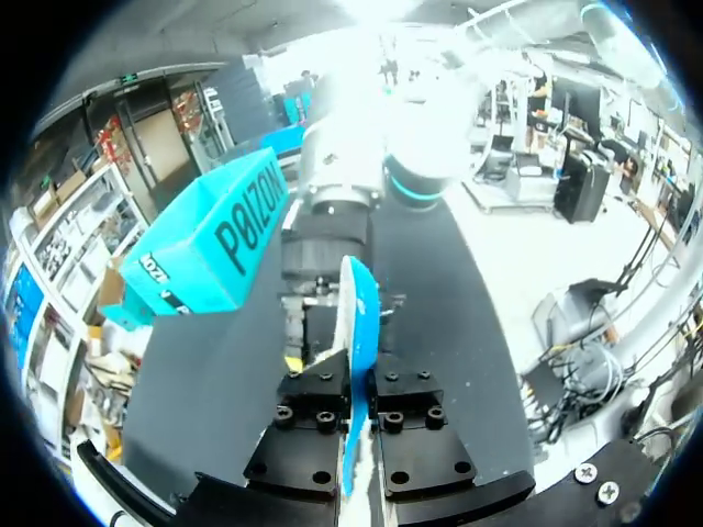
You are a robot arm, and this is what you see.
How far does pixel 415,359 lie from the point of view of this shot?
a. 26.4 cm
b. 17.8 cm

a.

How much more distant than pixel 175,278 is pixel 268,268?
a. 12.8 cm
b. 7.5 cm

a.

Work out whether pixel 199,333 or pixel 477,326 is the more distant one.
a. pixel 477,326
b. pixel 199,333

b.

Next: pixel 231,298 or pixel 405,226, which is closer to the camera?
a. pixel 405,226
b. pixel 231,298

b.

